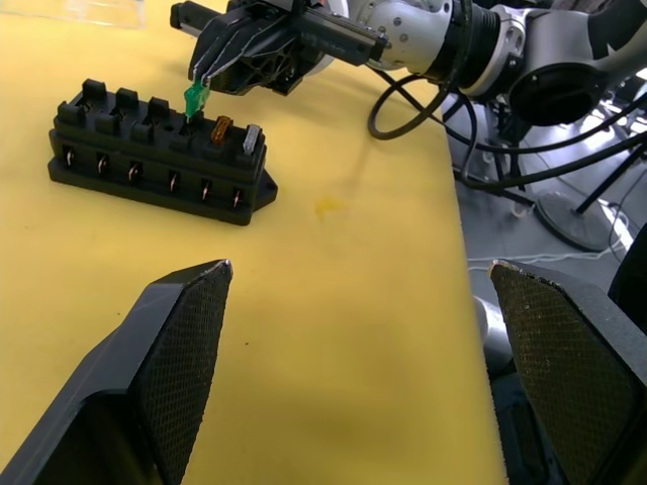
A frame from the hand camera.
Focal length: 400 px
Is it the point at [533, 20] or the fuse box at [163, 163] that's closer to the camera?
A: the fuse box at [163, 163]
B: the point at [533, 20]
A
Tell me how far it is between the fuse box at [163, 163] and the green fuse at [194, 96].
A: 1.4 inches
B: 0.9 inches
A
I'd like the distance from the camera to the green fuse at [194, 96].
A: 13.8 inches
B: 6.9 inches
B
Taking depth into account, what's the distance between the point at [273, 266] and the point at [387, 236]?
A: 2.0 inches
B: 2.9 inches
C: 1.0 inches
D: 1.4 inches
B
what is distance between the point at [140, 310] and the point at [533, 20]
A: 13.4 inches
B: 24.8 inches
A
